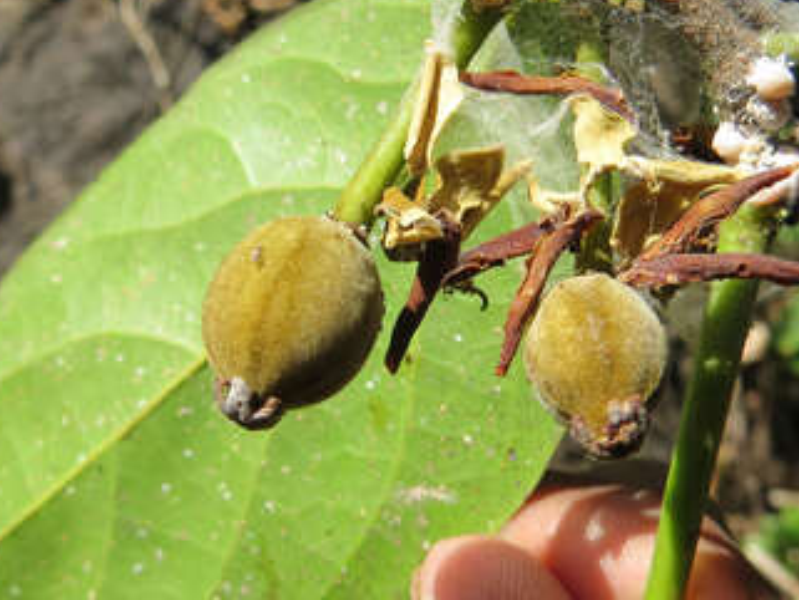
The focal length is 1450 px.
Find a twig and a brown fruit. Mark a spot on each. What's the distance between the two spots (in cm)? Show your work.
Twig: pixel (138, 18), depth ≈ 35.1 cm
Brown fruit: pixel (289, 317), depth ≈ 15.0 cm
Offset across the image ≈ 6.9 cm
Depth offset = 35.1 - 15.0 = 20.1 cm
Distance = √(offset across the image² + depth offset²) = √(6.9² + 20.1²) = 21.3 cm
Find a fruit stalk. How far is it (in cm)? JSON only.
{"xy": [397, 130], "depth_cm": 15.9}
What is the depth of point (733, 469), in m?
0.365
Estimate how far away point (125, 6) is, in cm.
35.1
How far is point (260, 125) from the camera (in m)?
0.195
